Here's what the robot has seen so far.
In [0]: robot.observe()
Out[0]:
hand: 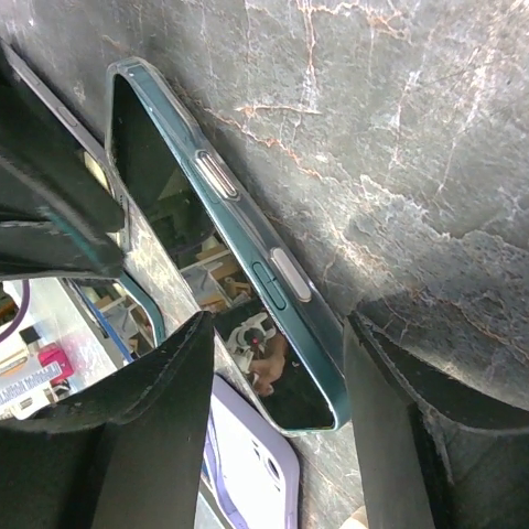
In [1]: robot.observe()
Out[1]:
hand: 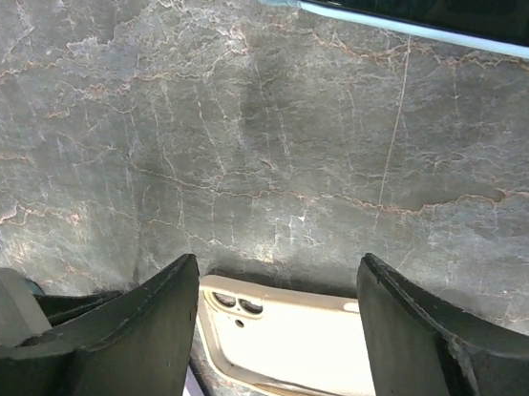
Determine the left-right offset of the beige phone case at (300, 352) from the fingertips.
1.1 centimetres right

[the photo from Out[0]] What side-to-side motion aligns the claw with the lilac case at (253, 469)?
1.8 centimetres left

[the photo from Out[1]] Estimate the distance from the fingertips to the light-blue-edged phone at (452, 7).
10.0 centimetres

